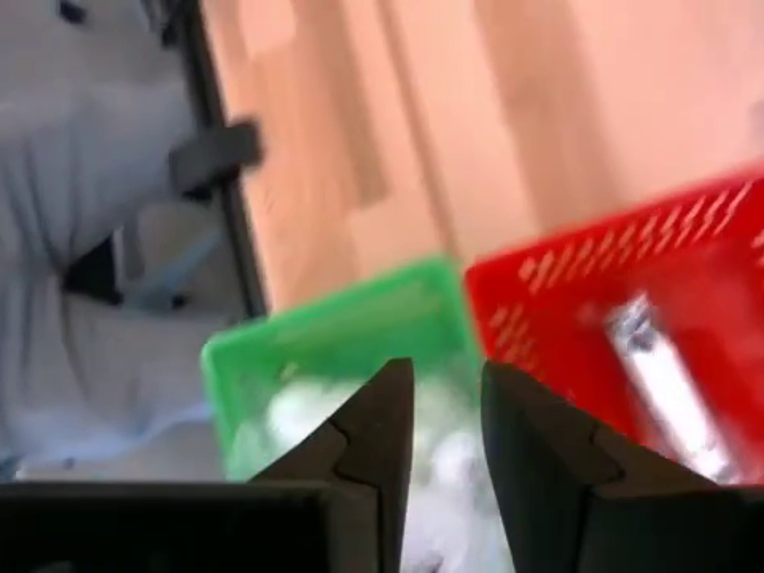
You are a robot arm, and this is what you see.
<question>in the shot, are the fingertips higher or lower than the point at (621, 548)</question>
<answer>higher</answer>
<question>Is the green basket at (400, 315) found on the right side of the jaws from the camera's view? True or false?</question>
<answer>false</answer>
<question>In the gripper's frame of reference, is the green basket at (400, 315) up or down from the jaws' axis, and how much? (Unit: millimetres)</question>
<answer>down 28 millimetres</answer>
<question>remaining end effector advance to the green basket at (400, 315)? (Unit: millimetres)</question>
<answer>96 millimetres</answer>
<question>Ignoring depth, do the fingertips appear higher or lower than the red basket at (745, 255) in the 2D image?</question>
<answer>lower</answer>
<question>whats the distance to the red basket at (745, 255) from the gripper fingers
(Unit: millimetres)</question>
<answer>150 millimetres</answer>
